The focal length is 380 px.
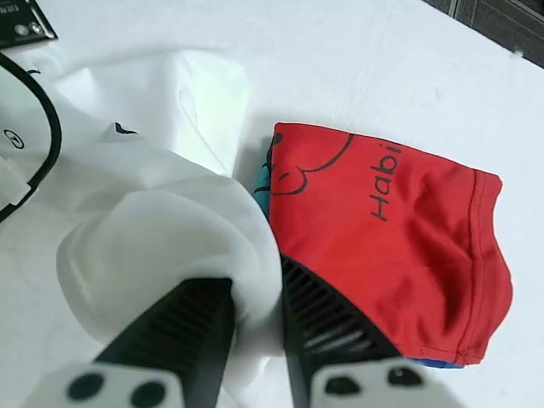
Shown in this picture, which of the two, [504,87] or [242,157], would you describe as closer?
[242,157]

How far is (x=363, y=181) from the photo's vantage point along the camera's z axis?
0.828ft

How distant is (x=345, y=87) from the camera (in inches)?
12.62

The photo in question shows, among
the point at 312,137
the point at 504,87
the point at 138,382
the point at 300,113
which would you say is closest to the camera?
the point at 138,382

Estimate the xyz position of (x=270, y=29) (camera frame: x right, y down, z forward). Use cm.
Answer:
(-0.1, -14.0, 31.1)

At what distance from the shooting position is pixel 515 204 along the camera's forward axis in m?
0.347

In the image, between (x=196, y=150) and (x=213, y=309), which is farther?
(x=196, y=150)

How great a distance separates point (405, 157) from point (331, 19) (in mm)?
148

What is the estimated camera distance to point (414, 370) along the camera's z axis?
0.254ft

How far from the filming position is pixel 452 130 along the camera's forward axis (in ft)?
1.124

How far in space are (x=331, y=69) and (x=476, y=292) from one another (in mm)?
201

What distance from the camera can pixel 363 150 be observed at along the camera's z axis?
25.7 centimetres

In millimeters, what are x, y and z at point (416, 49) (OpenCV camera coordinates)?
(131, -140, 348)

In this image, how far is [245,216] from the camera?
0.130m

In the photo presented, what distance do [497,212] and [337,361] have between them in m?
0.317

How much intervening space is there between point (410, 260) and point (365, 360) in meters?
0.179

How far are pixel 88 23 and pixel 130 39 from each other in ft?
0.095

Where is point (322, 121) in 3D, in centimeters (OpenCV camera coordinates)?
(4.0, -6.7, 30.9)

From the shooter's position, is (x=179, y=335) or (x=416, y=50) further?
(x=416, y=50)

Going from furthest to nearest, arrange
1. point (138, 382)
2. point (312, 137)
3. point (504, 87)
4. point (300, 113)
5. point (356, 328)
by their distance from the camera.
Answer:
point (504, 87) > point (300, 113) > point (312, 137) > point (356, 328) > point (138, 382)

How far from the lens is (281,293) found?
11.9 centimetres

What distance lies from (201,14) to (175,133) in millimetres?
99

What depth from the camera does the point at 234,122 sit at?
0.289 metres
